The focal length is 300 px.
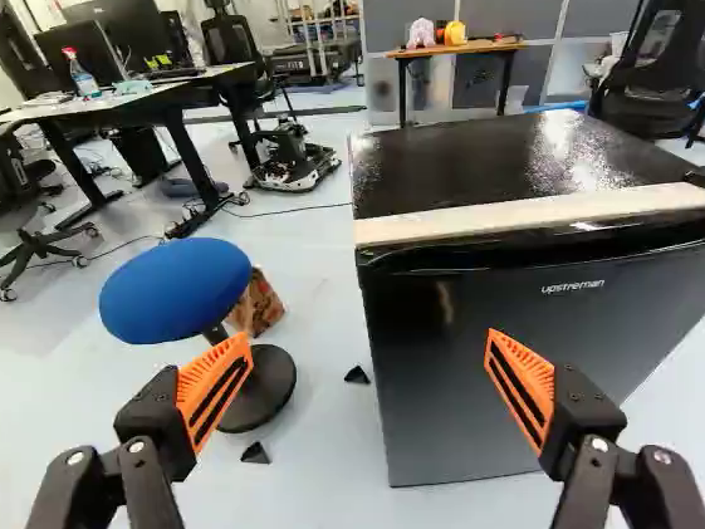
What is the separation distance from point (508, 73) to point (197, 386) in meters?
3.163

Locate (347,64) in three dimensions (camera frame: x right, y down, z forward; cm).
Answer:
(-6.9, -309.6, 474.1)

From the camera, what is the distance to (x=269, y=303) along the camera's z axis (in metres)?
1.237

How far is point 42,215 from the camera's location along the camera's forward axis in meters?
2.497

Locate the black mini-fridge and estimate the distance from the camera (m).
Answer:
(479, 162), 0.442 m

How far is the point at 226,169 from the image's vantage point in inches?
109.61

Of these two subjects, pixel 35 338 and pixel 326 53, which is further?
pixel 326 53

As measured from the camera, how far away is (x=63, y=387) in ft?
3.866

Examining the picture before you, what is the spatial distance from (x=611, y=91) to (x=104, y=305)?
7.629ft

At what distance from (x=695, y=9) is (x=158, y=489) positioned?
2078 mm

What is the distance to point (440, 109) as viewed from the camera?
2.993 m

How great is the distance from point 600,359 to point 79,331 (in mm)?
1910

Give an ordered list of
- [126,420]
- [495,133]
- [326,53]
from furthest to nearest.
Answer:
[326,53]
[495,133]
[126,420]

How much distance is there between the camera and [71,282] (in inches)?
68.33

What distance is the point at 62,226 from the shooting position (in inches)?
90.52

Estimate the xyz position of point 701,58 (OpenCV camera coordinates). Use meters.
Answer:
(1.531, -0.907, 1.203)

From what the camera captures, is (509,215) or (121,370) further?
(121,370)

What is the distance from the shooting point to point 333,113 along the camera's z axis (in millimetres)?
3842
